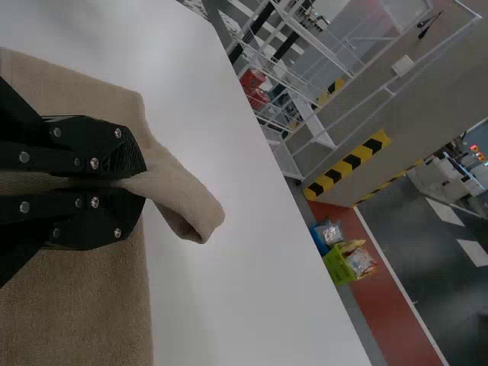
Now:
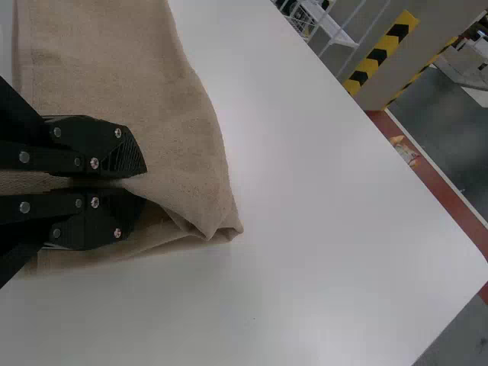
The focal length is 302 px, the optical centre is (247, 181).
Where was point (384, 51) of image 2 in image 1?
[359, 158]
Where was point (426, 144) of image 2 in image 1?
[387, 248]
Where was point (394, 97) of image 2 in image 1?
[364, 198]
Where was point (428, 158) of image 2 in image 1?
[387, 263]
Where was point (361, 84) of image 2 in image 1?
[335, 181]
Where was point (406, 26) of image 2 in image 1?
[380, 143]
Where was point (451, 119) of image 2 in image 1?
[413, 227]
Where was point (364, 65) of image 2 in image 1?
[339, 166]
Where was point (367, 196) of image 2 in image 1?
[292, 354]
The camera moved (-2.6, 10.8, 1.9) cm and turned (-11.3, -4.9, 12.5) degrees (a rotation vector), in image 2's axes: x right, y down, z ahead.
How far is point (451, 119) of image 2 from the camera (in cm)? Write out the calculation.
In image 1: (413, 227)
Lens distortion: small
With the camera's turn undone = (413, 227) rotated by (11.3, 4.9, -12.5) degrees = (448, 126)
Shift in y = 126 - 119 = 7 px, too small to triangulate
Estimated depth ≈ 386.8 cm
